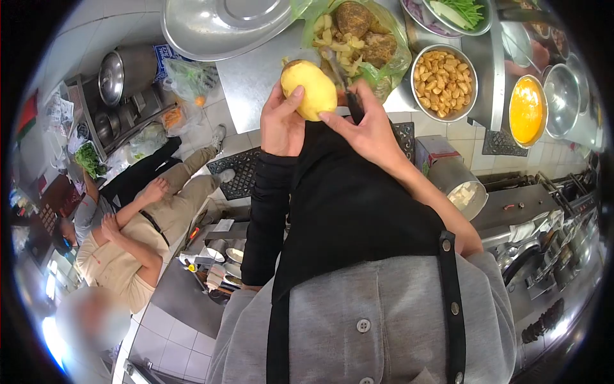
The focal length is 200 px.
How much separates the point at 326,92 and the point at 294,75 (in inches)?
2.21

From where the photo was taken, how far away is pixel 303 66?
256 millimetres

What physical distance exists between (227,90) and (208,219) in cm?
159.3

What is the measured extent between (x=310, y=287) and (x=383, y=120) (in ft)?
0.793

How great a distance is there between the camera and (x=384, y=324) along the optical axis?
14.1 centimetres

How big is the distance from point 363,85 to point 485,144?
66.20 inches

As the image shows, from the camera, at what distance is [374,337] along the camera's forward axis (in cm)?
12.9

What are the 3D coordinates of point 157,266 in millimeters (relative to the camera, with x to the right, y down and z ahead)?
(-720, 324, 658)

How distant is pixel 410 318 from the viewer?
14.2 cm

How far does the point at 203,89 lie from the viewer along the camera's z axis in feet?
3.327

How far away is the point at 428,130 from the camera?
120.7 centimetres

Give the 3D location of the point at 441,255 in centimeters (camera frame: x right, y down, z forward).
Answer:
(15.1, 6.8, 18.6)

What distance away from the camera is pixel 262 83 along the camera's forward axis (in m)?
0.404

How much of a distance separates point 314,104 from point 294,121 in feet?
0.189

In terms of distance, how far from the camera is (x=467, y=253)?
0.284 meters

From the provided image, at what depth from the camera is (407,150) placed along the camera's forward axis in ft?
4.360

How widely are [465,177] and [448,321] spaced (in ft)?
3.115

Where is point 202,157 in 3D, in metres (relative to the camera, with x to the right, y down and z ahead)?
(-0.834, -0.301, 1.310)
